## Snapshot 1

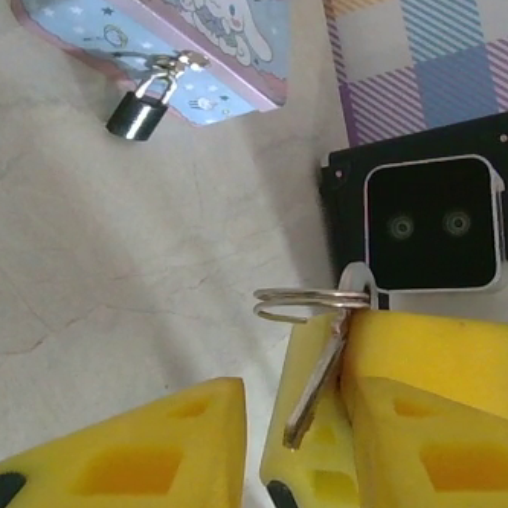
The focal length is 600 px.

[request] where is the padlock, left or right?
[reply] left
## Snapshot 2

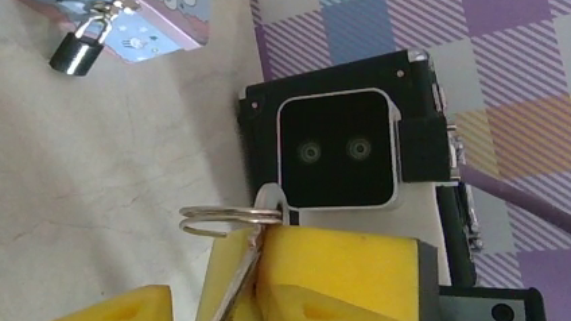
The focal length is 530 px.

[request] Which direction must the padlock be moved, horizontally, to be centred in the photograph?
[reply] right
